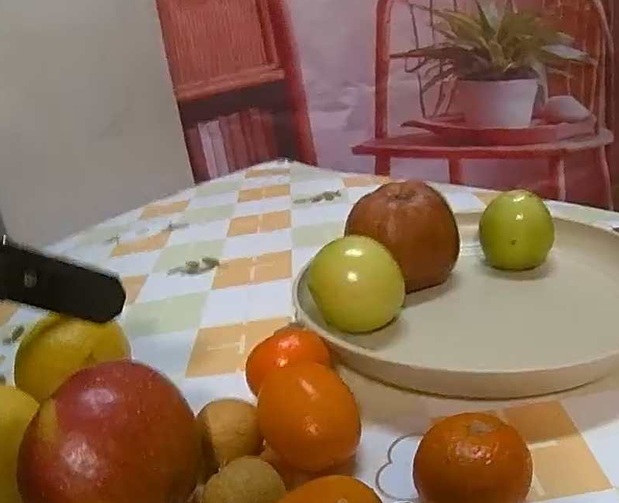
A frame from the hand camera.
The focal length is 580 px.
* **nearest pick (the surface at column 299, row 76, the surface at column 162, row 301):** the surface at column 162, row 301
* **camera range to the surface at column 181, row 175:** 51.2 inches
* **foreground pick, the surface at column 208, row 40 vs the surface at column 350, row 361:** the surface at column 350, row 361
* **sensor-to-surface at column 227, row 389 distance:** 10.6 inches
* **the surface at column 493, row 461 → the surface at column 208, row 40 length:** 34.9 inches
